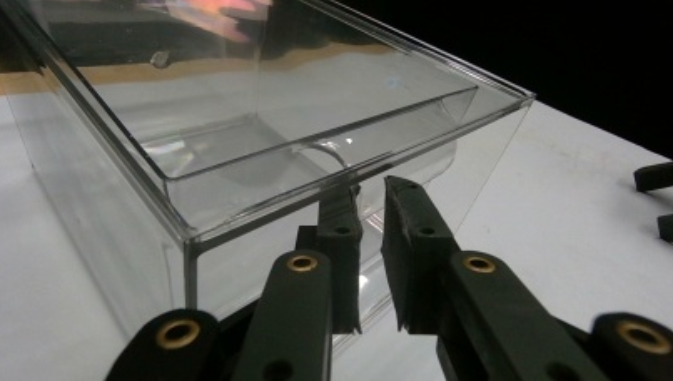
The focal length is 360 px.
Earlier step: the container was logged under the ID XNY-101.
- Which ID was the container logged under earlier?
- The container was logged under the ID XNY-101.
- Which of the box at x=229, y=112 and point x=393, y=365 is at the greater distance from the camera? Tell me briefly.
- Looks like the box at x=229, y=112.
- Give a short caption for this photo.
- Black gripper at a clear plastic box
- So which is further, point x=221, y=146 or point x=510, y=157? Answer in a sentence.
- It would be point x=510, y=157.
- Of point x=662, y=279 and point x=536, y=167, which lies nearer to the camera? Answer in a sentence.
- Point x=662, y=279 is closer to the camera.
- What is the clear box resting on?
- A white surface
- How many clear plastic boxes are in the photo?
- There is one clear plastic box.
